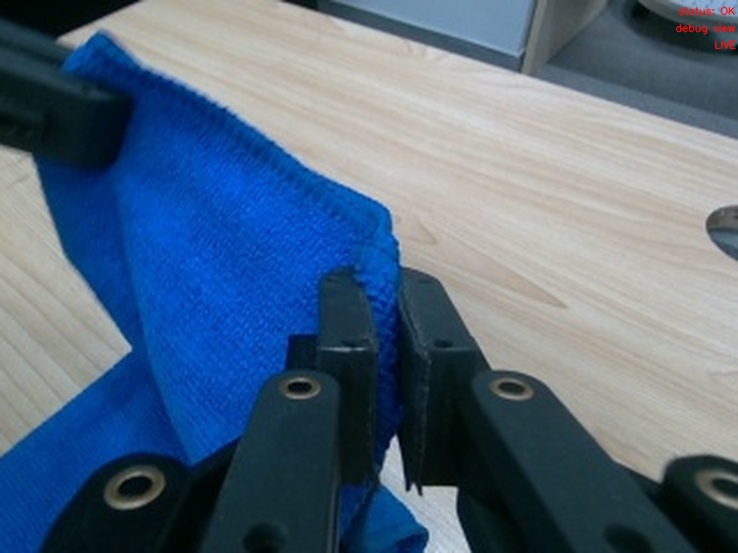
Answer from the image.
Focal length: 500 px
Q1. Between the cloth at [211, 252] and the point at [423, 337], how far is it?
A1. Roughly 0.056 m

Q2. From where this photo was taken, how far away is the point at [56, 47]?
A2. Roughly 0.127 m

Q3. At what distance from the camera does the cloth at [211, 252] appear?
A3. Roughly 0.109 m

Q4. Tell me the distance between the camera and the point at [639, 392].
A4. Roughly 0.221 m

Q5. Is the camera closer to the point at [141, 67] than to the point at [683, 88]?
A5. Yes

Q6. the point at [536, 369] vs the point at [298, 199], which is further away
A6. The point at [536, 369]

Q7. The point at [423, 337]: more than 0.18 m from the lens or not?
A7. No

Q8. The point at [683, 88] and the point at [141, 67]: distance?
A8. Roughly 1.647 m

